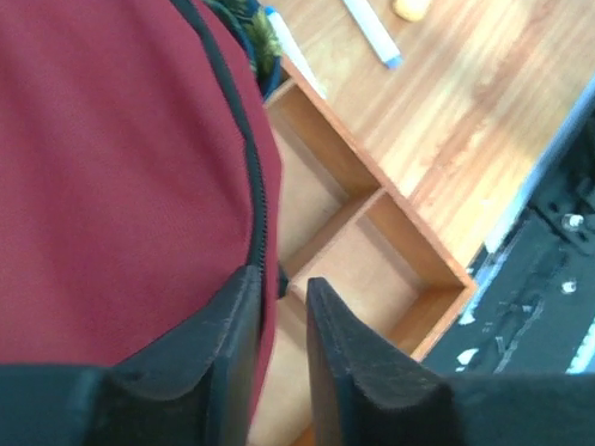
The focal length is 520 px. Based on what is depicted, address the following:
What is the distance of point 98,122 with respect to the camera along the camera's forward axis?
18.0 cm

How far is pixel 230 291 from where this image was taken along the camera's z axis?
121 millimetres

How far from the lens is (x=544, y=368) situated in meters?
0.395

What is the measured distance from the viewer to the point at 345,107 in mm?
365

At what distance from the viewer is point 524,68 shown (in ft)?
1.397

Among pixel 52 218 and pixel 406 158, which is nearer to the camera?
pixel 52 218

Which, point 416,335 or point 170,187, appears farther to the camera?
point 416,335

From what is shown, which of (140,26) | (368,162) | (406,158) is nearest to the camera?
(140,26)

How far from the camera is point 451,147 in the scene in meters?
0.392

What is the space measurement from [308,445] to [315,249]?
0.381 ft

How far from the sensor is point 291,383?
326 mm

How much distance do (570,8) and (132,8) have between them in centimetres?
41.9

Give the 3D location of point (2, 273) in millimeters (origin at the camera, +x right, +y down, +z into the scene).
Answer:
(-103, 18, 176)

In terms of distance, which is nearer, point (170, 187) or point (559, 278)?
point (170, 187)

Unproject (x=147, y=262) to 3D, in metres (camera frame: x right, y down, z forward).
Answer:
(-0.052, 0.014, 0.176)

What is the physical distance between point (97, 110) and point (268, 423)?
220 millimetres

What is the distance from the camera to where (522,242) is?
405mm

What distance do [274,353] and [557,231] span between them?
9.75 inches

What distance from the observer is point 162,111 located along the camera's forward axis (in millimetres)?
178

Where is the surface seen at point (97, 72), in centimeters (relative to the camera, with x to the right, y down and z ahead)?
(-7.1, -5.3, 17.9)

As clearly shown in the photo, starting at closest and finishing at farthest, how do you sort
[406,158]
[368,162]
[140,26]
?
1. [140,26]
2. [368,162]
3. [406,158]

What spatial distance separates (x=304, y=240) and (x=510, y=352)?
181mm

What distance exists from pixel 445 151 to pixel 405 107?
4.5cm
